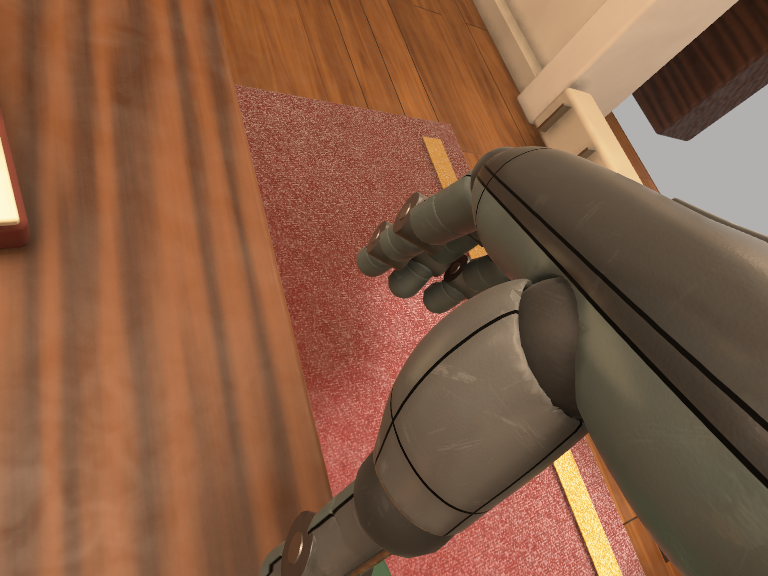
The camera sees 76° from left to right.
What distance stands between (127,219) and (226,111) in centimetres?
18.0

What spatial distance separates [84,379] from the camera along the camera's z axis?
35.0cm

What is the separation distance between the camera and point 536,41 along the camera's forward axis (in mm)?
1921

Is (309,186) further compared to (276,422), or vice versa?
(309,186)

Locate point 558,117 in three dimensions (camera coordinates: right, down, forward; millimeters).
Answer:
(581, -567, 1635)

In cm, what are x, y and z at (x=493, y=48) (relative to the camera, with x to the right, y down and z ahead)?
(44.3, -96.9, 198.8)

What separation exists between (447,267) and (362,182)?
102.7cm

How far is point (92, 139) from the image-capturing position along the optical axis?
0.439 m

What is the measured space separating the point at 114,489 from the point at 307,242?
0.764 meters

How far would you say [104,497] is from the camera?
1.065ft

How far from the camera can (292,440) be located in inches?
15.84

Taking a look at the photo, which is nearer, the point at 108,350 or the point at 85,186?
the point at 108,350

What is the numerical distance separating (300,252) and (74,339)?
27.07 inches

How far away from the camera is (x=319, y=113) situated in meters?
1.267

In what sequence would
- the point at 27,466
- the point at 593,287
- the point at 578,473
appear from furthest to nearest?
the point at 578,473 → the point at 27,466 → the point at 593,287

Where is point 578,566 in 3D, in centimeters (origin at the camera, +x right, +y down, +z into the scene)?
(40.1, 57.4, 101.2)

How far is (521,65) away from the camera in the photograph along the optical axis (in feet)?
6.234

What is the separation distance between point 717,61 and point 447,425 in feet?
9.109

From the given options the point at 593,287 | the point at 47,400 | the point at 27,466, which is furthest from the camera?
the point at 47,400

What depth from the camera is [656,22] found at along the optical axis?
1519mm

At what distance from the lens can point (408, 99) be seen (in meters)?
1.523

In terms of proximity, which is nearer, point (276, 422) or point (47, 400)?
point (47, 400)
